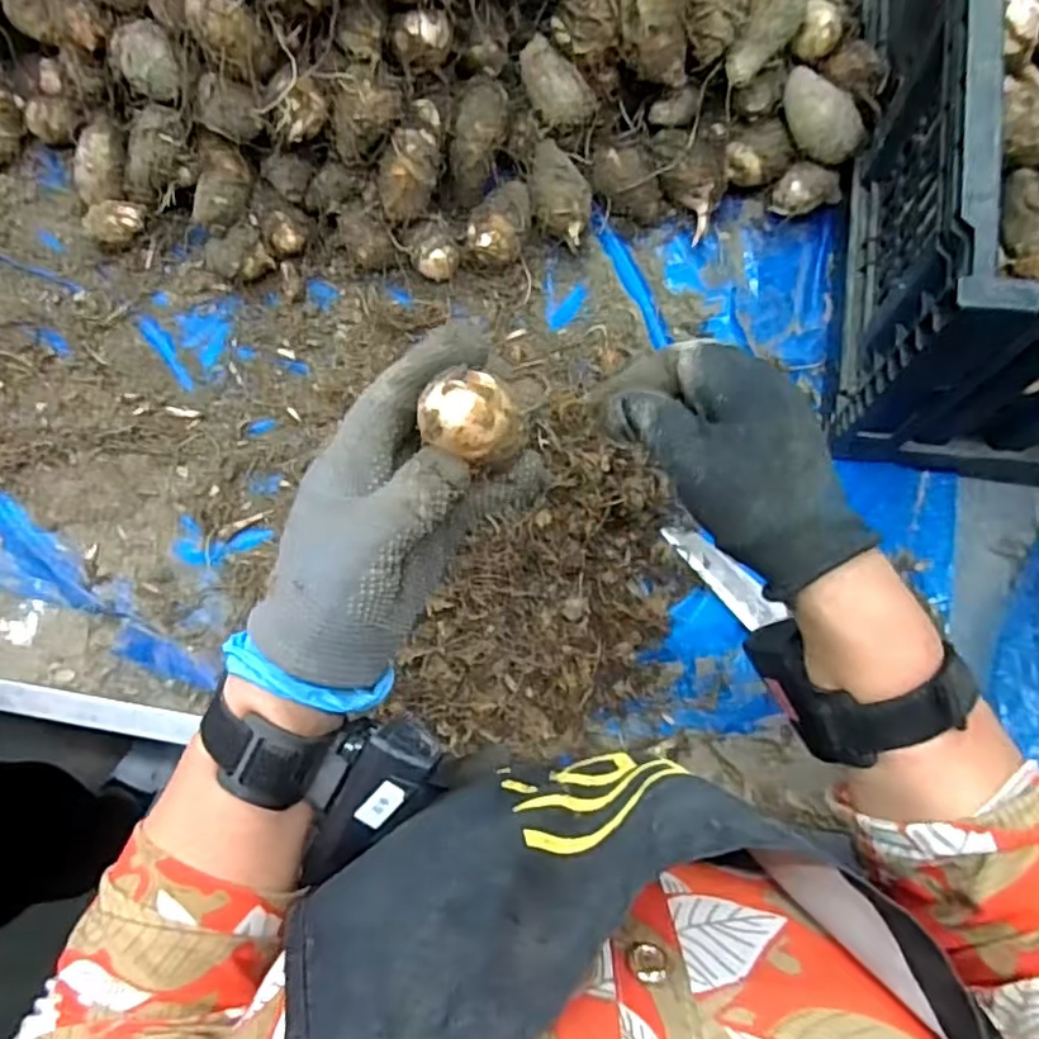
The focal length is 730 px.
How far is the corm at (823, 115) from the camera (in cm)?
51.5
